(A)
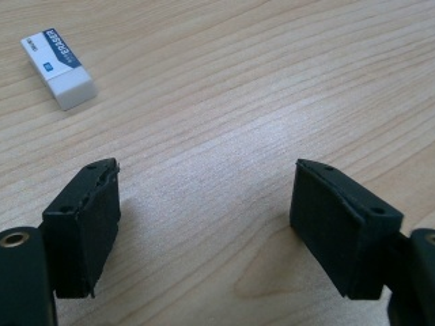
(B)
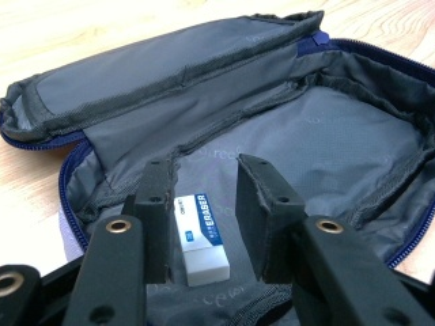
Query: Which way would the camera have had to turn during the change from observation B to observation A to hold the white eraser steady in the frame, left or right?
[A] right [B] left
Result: [B]
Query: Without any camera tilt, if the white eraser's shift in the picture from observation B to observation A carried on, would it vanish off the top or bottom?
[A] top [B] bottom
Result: [A]
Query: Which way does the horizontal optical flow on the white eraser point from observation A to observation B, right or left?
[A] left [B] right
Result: [B]
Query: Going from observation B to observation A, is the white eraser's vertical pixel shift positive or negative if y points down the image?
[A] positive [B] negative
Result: [B]
